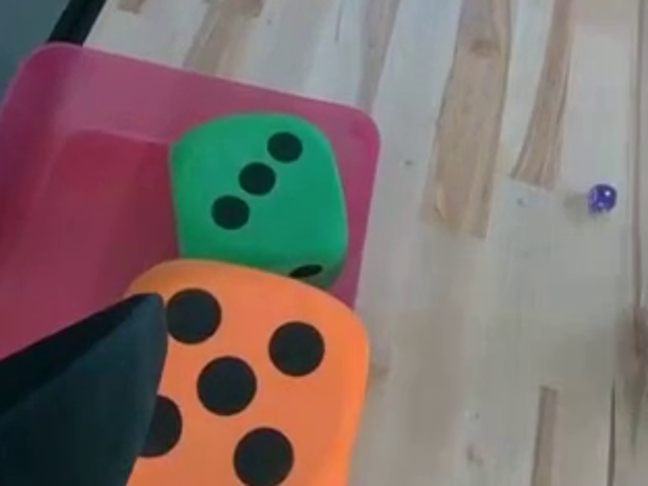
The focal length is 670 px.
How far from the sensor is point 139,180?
39.4 centimetres

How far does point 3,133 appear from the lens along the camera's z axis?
331mm

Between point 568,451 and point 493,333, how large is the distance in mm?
75

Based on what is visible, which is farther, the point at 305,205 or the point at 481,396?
the point at 481,396

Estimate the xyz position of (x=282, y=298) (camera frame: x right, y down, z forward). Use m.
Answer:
(-0.012, 0.017, 0.212)

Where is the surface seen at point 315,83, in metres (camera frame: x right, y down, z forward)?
(-0.005, -0.104, 0.439)

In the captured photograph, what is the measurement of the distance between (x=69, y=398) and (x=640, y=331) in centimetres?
39.1

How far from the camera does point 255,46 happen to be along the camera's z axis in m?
0.443

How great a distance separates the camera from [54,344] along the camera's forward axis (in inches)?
3.43

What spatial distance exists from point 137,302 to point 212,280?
10.9 cm

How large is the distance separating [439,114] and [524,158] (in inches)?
2.48

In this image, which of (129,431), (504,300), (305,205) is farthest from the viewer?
(504,300)

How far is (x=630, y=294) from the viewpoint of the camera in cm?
41.0

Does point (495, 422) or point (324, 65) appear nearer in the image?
point (495, 422)

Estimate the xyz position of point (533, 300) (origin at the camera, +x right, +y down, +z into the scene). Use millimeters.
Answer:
(125, 34, 400)

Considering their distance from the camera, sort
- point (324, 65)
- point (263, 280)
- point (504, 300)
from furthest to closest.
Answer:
point (324, 65) → point (504, 300) → point (263, 280)

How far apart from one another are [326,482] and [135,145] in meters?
0.265

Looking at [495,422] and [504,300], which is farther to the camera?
[504,300]

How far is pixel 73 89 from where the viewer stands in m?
0.375

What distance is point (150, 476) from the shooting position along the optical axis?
0.619ft

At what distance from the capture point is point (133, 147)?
401mm

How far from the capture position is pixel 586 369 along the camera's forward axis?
0.388 meters
